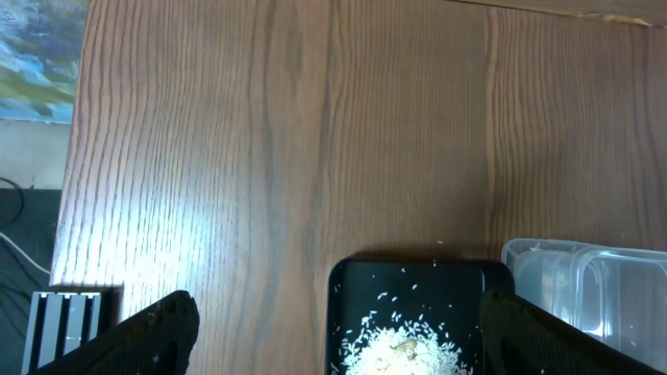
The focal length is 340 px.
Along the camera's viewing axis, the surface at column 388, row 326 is 14.1 in out.
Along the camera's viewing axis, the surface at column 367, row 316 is 14.1 in out.
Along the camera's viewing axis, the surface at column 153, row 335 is 3.0 in out.
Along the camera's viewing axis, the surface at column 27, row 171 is 43.0 in out.
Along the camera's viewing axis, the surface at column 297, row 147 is 14.5 in out.
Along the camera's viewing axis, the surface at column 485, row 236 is 15.1 in out.
